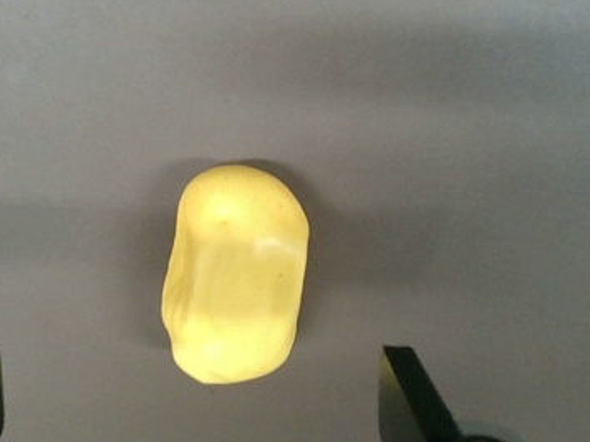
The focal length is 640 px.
If the end effector travels 30 millimetres straight along where it's pointed, does it stop short of the potato?
Yes
how far should the hand go to the side and up or down to be in front of the potato
Answer in mm. A rough figure will do. Just the number. Use signs: + is left and up.
-12, 11
